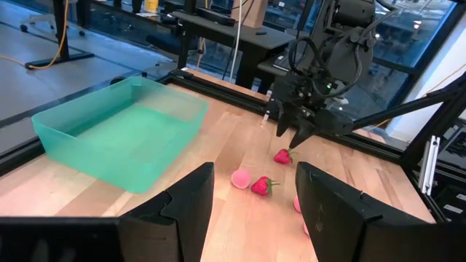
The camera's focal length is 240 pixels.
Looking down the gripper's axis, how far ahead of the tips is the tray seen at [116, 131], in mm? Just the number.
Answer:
327
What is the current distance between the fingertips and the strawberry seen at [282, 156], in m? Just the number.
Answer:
0.412
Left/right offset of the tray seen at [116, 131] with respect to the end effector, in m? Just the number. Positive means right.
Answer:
-0.238
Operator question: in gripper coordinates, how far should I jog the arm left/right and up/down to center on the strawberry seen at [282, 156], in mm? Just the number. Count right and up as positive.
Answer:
[92, -164]
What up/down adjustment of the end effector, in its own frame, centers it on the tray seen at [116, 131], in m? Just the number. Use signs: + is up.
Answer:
-0.094
